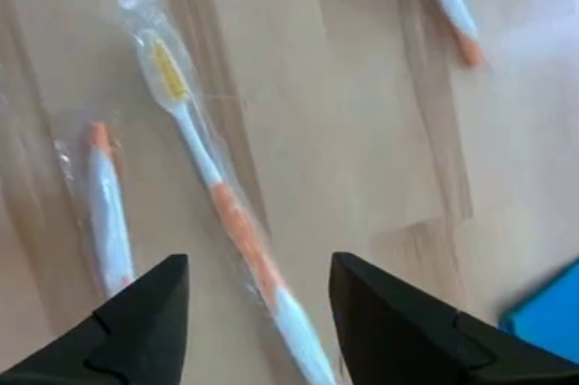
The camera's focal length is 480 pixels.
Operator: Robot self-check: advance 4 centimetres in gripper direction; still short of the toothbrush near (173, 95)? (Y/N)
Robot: Y
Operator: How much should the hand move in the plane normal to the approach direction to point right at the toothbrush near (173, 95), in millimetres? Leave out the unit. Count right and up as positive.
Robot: -31, 26
